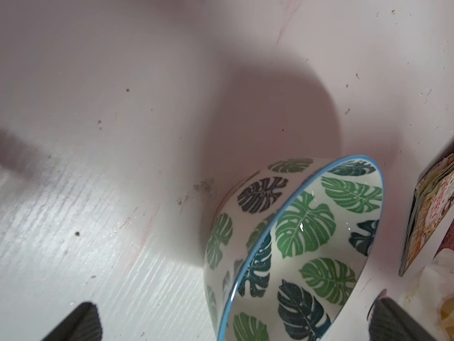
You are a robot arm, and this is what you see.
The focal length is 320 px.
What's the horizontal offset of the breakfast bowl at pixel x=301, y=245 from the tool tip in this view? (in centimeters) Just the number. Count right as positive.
+4

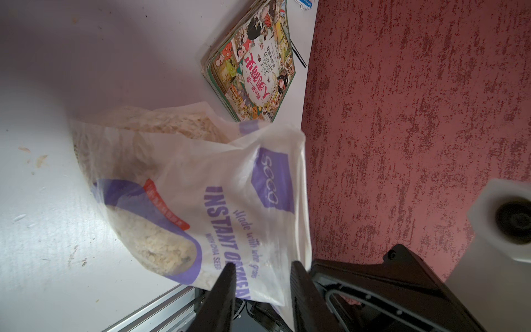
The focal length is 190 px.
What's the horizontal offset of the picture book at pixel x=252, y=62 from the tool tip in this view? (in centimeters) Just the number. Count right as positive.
-2

